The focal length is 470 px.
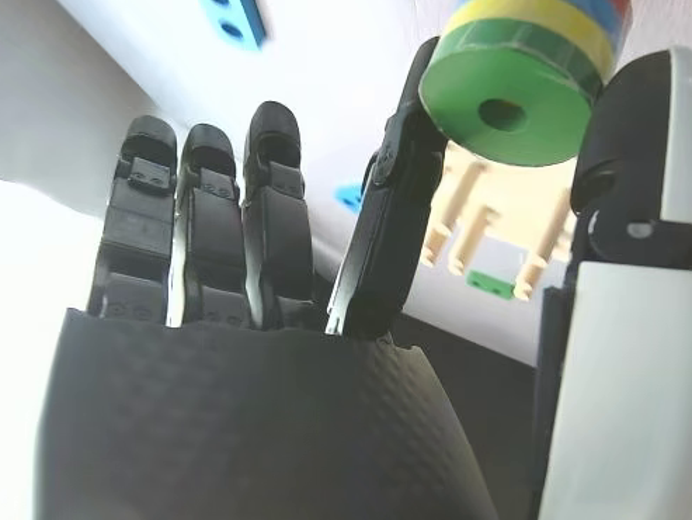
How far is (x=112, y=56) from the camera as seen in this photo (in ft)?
1.188

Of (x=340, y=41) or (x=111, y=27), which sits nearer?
(x=340, y=41)

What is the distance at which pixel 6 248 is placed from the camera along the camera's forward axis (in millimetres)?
407

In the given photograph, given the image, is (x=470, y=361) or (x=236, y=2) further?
(x=470, y=361)

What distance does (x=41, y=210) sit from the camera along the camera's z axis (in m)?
0.415

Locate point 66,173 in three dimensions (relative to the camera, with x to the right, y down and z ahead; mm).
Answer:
(-237, -72, 416)

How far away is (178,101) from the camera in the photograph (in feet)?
1.263

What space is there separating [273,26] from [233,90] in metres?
0.095

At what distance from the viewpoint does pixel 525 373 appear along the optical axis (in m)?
0.816

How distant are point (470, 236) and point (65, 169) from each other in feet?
1.125

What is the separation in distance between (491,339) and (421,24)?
2.072 ft

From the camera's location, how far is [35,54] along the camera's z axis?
1.150 feet

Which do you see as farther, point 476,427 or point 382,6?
point 476,427

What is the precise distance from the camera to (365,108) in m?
0.267

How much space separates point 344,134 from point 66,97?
0.232 meters

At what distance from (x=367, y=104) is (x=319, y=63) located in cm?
3.2

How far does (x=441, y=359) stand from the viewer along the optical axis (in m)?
0.882

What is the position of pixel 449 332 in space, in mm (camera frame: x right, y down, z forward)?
(198, 138, 874)

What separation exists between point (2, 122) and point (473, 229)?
0.340m

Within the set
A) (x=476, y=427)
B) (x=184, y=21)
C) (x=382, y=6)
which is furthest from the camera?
(x=476, y=427)

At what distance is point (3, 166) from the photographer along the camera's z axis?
369 mm

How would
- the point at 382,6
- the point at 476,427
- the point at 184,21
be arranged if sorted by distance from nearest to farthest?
the point at 382,6 < the point at 184,21 < the point at 476,427

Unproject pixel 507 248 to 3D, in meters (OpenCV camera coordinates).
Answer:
(0.128, -0.009, 0.370)
